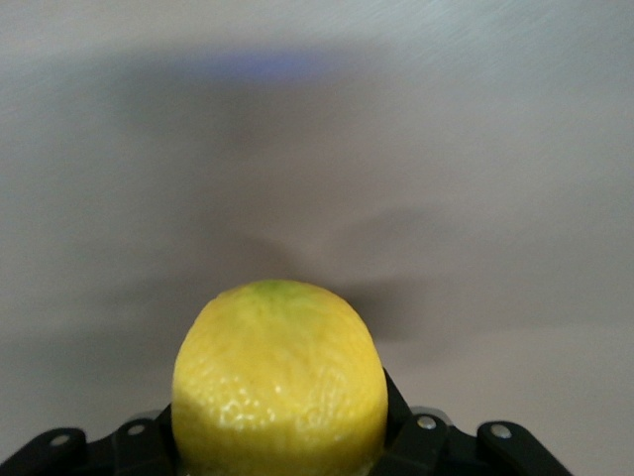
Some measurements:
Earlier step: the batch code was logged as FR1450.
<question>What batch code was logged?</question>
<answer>The batch code logged was FR1450.</answer>
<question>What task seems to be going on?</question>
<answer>Picking up or moving a lemon</answer>
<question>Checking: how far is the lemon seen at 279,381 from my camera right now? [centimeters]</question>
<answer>9.8 cm</answer>
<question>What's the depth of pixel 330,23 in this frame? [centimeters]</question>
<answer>12.5 cm</answer>
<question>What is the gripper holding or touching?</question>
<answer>A yellow lemon</answer>
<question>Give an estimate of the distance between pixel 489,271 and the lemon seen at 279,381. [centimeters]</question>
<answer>10.9 cm</answer>
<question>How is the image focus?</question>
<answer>The image is soft, with a blurry grey background.</answer>
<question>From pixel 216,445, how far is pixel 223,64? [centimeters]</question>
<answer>11.7 cm</answer>
